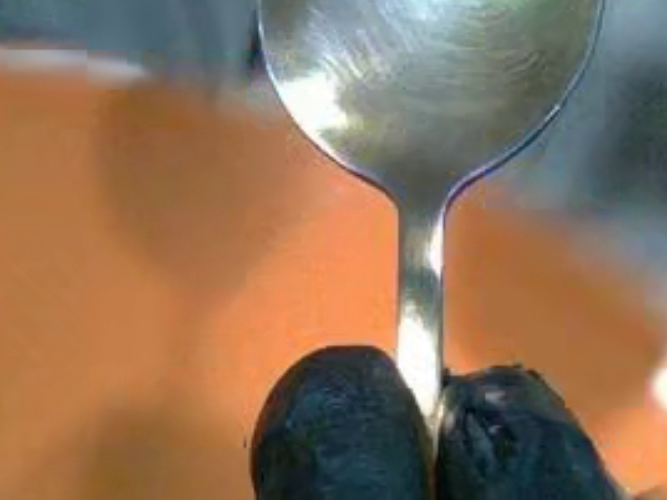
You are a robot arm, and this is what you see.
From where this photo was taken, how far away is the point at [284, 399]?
8.8 centimeters
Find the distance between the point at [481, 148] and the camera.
12.3 centimeters
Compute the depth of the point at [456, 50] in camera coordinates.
12.2 centimeters
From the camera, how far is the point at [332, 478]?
7.0 centimeters
